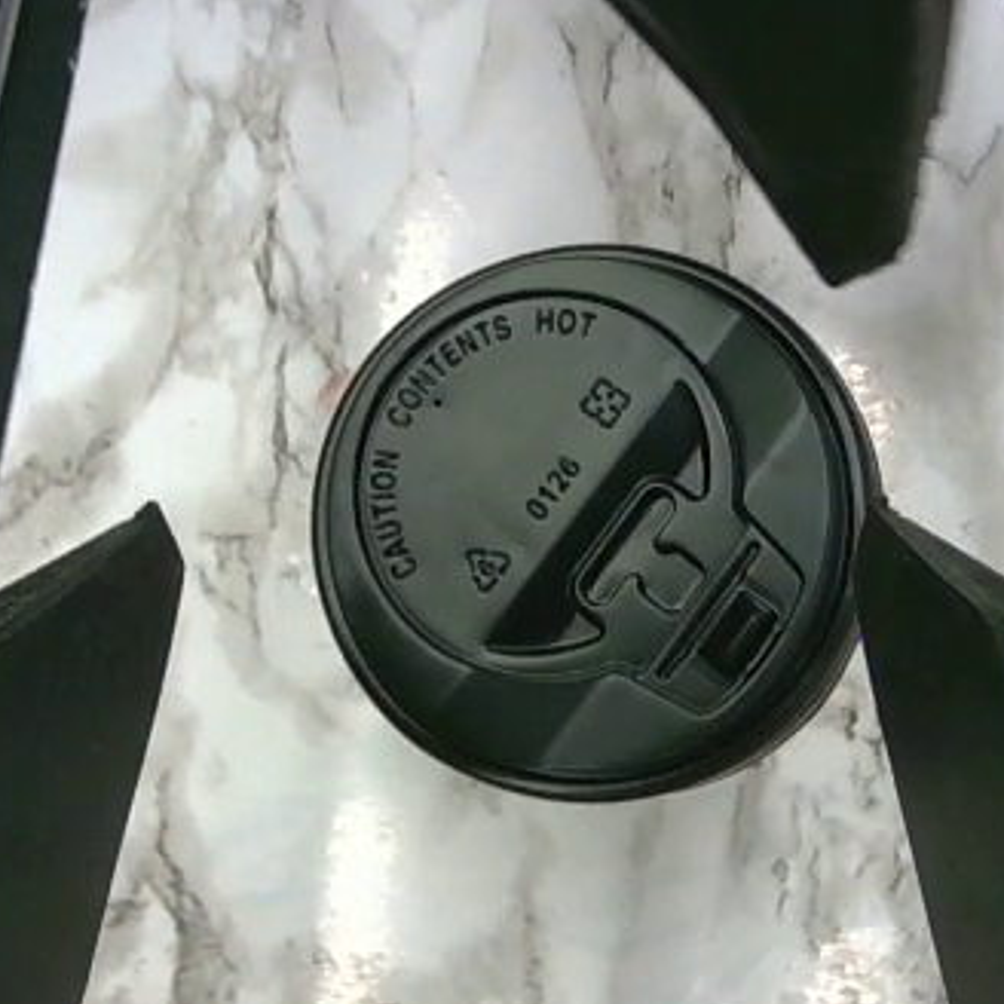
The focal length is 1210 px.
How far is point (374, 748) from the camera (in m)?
0.296
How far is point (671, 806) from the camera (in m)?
0.284
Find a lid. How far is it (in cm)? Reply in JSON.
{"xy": [595, 488], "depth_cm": 18.1}
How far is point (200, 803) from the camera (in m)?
0.299
